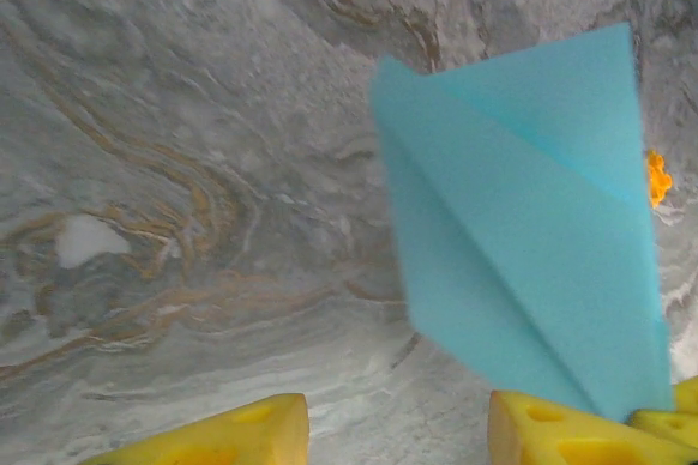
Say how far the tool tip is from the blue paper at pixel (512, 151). About 9.8cm from the blue paper at pixel (512, 151).
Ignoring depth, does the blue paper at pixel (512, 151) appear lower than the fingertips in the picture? No.
